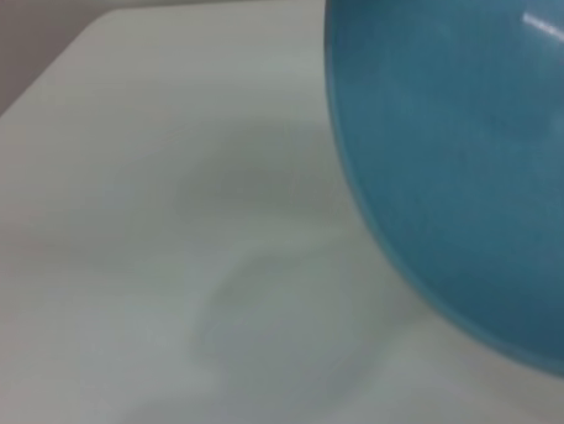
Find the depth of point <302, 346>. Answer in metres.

0.300 metres.

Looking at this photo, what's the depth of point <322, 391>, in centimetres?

28.0 centimetres.

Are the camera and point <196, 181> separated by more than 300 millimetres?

Yep.

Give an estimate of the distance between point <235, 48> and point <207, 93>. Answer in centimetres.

4.4 centimetres.

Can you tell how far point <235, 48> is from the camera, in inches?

19.9 inches.

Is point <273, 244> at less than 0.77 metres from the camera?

Yep.

